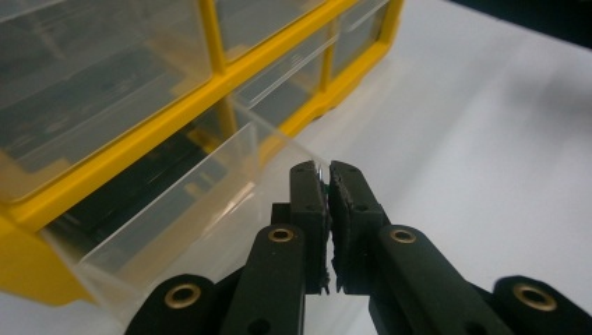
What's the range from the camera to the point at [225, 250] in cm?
about 24.1cm

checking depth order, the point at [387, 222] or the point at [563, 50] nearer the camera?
the point at [387, 222]

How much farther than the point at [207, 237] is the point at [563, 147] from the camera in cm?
about 6.9cm

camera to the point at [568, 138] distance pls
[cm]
about 32.2cm

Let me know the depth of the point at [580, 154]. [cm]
about 31.0cm

